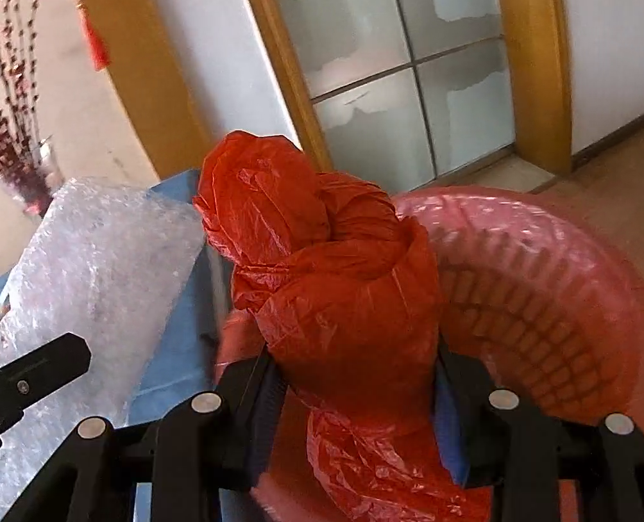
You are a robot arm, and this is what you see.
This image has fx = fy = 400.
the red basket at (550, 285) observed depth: 28.2 cm.
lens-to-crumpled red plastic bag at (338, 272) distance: 9.4 cm.
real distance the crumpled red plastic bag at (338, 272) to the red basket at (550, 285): 26.0 cm.
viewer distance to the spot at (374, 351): 9.1 cm.
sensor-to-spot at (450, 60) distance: 128.2 cm.
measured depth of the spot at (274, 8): 76.3 cm.
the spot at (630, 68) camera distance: 121.4 cm.
